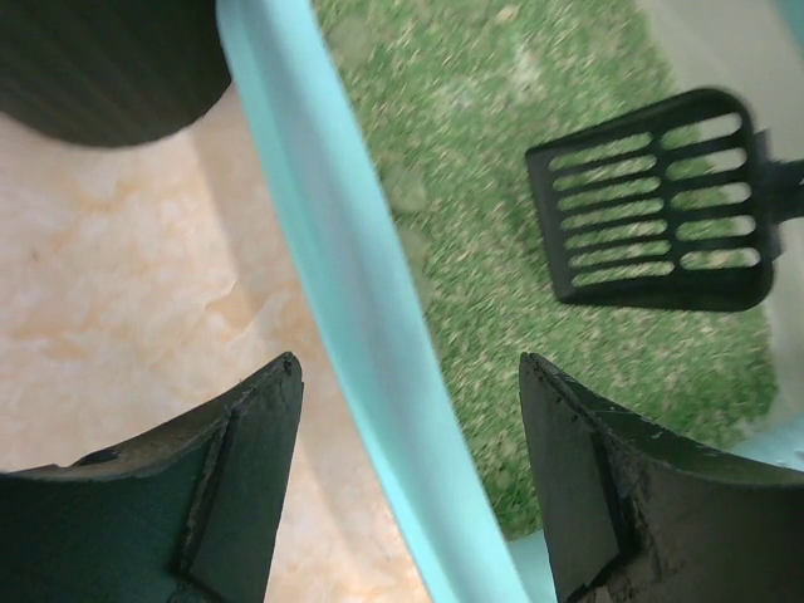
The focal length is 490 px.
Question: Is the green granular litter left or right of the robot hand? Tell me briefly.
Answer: Right!

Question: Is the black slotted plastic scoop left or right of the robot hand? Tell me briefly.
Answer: Right!

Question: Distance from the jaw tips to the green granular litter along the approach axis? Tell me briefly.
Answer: About 10.8 in along the axis.

